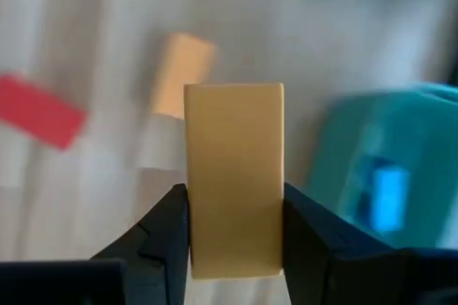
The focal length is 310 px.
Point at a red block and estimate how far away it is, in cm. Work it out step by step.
Pixel: (21, 103)
Edges: (25, 130), (45, 92)
Size in pixels = √((45 - 25)² + (130 - 92)²) = 43 px
True size ≈ 3.2 cm
Distance from the camera = focal length · true size / size in pixels = 310 · 3.2 / 43 = 23.1 cm
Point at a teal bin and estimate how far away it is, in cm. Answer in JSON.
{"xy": [403, 138], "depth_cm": 30.4}
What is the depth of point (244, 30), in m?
0.250
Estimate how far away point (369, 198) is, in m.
0.278
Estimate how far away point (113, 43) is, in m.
0.229
